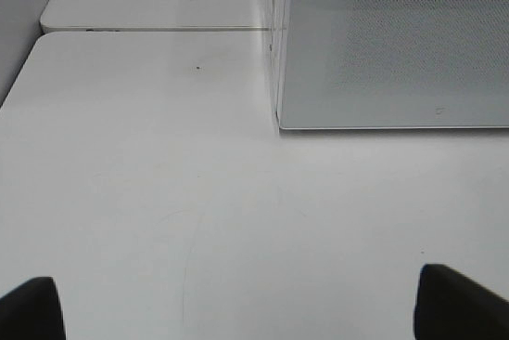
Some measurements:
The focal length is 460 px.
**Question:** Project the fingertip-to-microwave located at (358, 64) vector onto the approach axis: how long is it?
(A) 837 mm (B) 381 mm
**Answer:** B

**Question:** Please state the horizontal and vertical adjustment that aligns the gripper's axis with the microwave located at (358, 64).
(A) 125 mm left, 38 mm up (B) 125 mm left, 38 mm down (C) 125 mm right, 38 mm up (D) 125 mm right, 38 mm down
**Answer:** C

